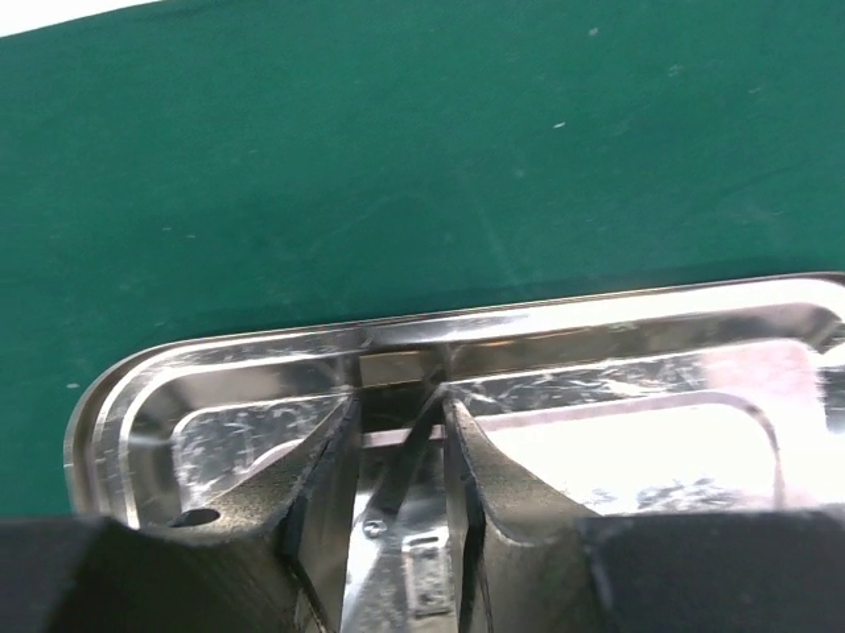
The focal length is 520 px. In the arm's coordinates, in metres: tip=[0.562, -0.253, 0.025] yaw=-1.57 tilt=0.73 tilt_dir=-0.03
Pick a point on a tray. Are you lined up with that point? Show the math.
Tray: pixel (594, 313)
Spot straight below the gripper: (402, 403)
Gap right in the image ~ 0.056 m
Gap up in the image ~ 0.026 m
Image right, in the arm's axes = (cos(yaw), sin(yaw)) = (cos(-1.57), sin(-1.57)) = (0.001, -1.000)
Image up, in the arm's axes = (-sin(yaw), cos(yaw)) = (1.000, 0.001)
Move = gap right * image right + gap up * image up = 0.056 * (0.001, -1.000) + 0.026 * (1.000, 0.001) = (0.026, -0.056) m
Goal = tip + move = (0.562, -0.253) + (0.026, -0.056) = (0.588, -0.309) m
Length of the move = sqrt(0.026**2 + (-0.056)**2) = 0.062 m
Lined up (within 0.02 m)? 0.062 >= 0.02, so no
